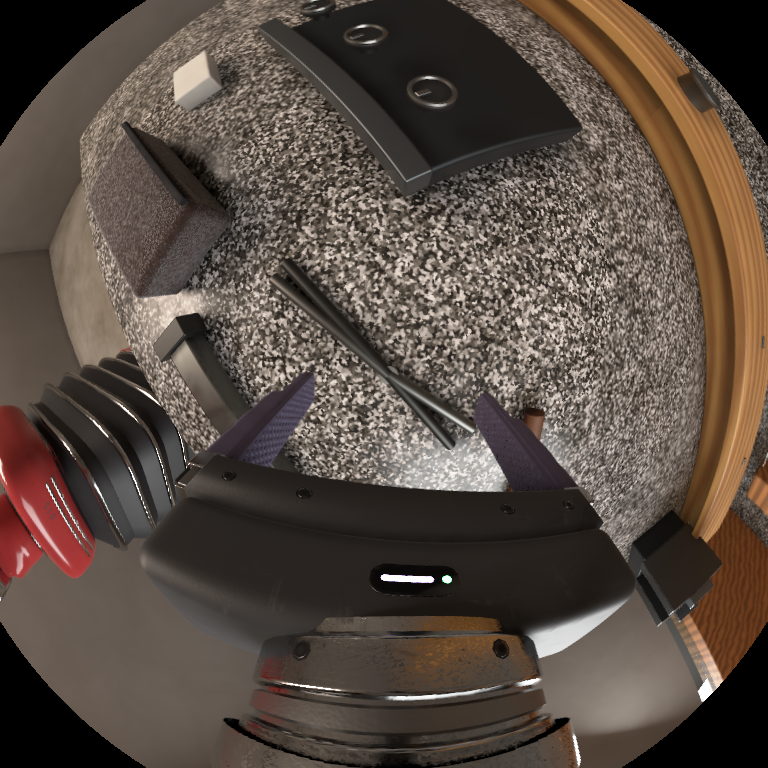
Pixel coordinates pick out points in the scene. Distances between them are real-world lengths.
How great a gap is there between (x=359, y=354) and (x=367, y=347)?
0.01 m

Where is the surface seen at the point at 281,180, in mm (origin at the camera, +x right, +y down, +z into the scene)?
(-127, -251, 254)

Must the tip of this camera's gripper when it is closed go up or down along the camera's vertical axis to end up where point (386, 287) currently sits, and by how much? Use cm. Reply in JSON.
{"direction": "up", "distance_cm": 12.0}

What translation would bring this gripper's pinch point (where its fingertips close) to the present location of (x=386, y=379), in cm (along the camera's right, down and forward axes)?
(-0.7, -1.5, 10.5)

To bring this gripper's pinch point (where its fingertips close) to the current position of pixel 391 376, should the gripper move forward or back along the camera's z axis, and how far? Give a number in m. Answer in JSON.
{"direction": "forward", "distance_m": 0.102}

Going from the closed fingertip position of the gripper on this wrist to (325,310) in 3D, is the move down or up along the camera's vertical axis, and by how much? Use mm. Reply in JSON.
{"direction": "up", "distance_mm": 92}

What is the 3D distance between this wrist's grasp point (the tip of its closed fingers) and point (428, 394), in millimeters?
121

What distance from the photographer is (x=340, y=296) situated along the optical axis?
11.87 inches

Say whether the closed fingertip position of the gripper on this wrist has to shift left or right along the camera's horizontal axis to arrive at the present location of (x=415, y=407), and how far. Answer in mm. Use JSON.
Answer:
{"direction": "right", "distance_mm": 28}

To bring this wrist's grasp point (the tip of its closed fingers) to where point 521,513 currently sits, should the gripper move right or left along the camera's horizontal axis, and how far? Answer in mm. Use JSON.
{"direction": "right", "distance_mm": 31}

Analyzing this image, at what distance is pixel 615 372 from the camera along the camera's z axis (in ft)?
1.03

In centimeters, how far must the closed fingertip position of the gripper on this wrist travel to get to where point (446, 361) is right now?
13.7

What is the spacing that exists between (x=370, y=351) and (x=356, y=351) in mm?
16

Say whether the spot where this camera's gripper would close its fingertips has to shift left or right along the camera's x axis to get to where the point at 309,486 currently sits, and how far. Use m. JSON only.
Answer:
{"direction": "left", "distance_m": 0.031}

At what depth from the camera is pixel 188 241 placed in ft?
0.74

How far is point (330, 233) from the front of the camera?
0.910ft

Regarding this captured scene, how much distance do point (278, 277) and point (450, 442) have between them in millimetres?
294

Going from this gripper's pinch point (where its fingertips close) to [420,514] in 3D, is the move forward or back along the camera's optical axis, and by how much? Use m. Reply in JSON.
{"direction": "back", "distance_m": 0.142}

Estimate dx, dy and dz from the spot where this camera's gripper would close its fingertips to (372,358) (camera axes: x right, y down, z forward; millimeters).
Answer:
(-23, -39, 96)

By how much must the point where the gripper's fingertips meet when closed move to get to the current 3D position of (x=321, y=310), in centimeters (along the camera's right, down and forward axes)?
(-8.1, -9.4, 8.7)
